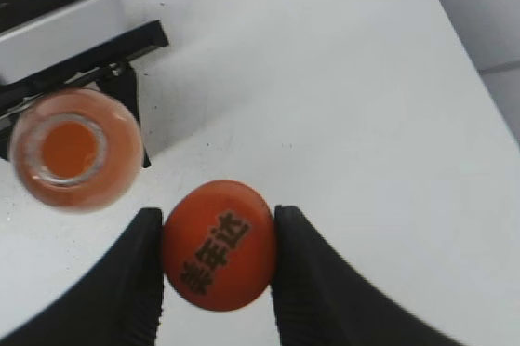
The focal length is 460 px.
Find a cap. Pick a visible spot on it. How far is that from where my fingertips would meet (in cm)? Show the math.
Where the fingertips would meet: at (220, 244), depth ≈ 12.1 cm
Cap: at (219, 244), depth ≈ 10.6 cm
Ahead = object depth − fingertip depth = 10.6 − 12.1 = -1.5 cm
Right of the fingertips ≈ 0.0 cm
Down from the fingertips ≈ -0.3 cm
Total distance = √(ahead² + right² + down²) = √((-1.5)² + 0.0² + (-0.3)²) = 1.5 cm
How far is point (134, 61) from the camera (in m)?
0.399
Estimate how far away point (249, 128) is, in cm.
41.7
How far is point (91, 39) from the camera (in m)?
0.227
